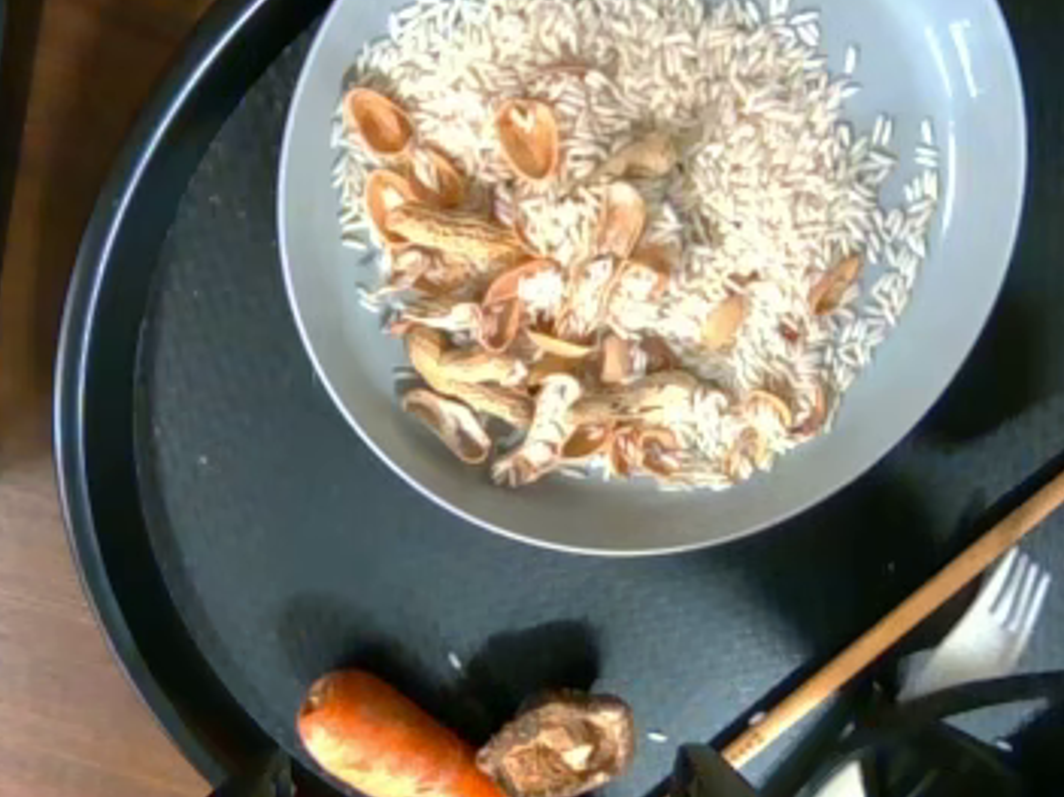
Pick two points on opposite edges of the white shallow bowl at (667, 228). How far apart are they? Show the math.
Actual span ≈ 19.3 cm
Endpoints: (280, 228), (1013, 228)
Span in the image = 1013 − 280 = 733 px
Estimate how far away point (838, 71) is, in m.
0.237
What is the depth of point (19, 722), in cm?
33.3
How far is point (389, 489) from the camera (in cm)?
29.5
